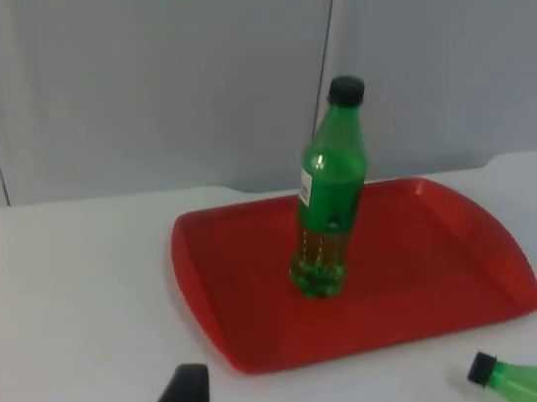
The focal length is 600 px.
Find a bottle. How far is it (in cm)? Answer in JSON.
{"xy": [334, 158], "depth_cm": 53.3}
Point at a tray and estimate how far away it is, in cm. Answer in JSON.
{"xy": [435, 266], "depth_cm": 69.2}
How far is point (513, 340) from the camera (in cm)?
61.5
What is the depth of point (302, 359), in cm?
57.8
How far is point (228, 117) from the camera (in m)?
0.735
